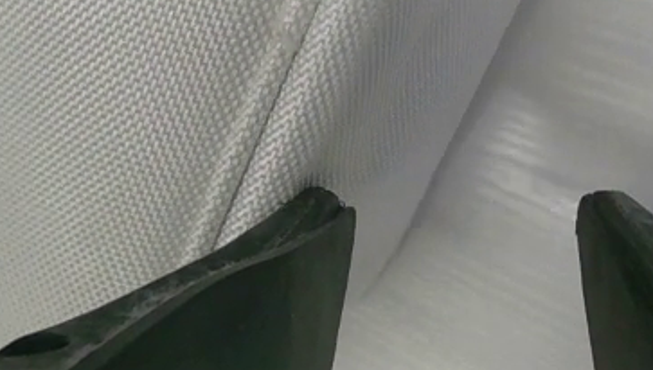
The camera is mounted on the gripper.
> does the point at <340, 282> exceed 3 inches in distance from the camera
yes
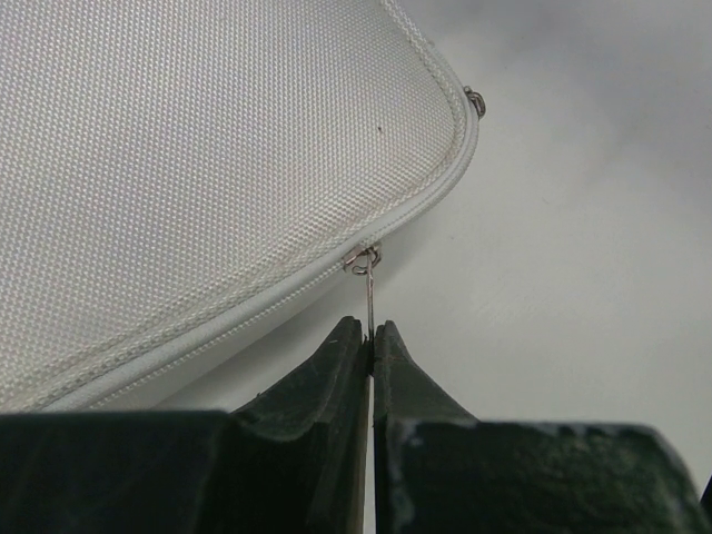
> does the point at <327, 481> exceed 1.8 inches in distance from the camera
yes
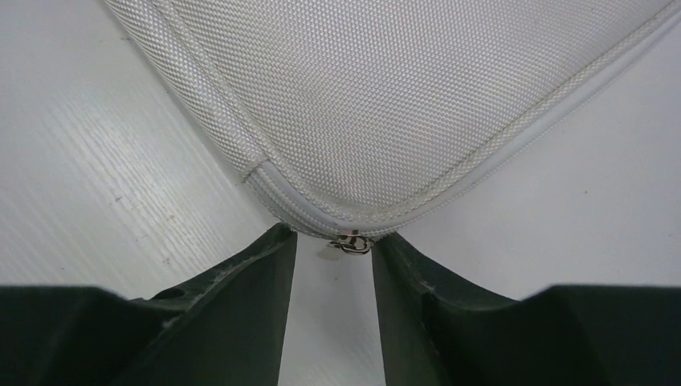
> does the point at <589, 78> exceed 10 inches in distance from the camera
no
